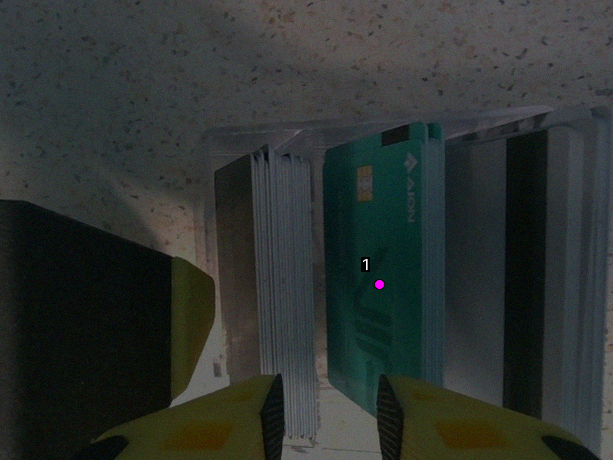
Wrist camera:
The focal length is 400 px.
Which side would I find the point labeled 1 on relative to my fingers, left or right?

right

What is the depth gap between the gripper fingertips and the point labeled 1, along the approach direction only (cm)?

3.4 centimeters

